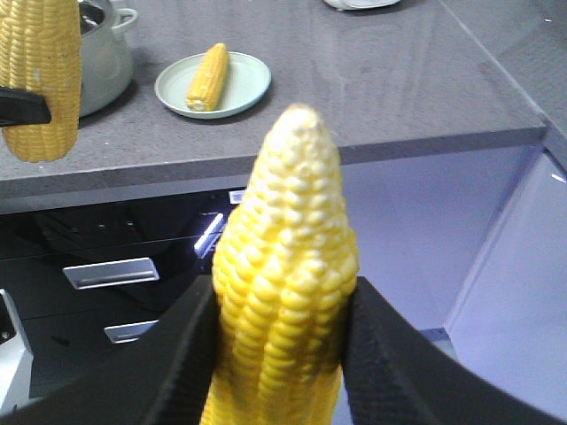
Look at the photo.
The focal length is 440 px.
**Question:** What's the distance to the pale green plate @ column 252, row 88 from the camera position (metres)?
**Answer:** 0.772 m

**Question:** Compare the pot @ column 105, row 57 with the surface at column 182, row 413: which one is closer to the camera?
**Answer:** the surface at column 182, row 413

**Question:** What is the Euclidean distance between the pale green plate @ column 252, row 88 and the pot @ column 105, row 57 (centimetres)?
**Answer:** 24.2 cm

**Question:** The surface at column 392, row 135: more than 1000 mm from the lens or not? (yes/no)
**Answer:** no

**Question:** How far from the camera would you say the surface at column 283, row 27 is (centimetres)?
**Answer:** 96.6 cm

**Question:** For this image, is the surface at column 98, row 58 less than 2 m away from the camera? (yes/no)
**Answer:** yes

